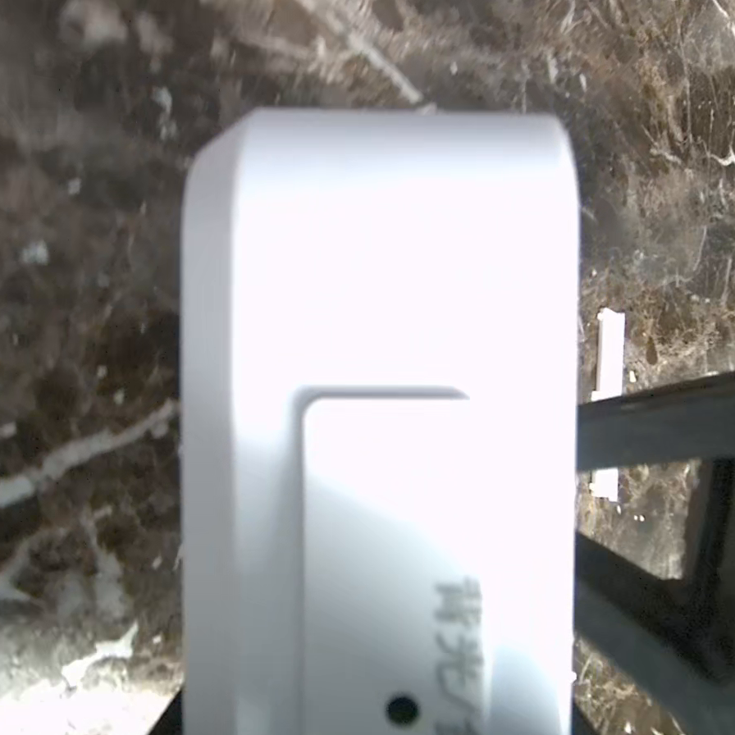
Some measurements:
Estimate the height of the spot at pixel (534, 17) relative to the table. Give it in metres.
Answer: 0.000 m
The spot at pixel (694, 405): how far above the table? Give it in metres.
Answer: 0.112 m
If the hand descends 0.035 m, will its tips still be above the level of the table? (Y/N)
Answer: Y
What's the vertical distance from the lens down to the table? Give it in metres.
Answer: 0.150 m
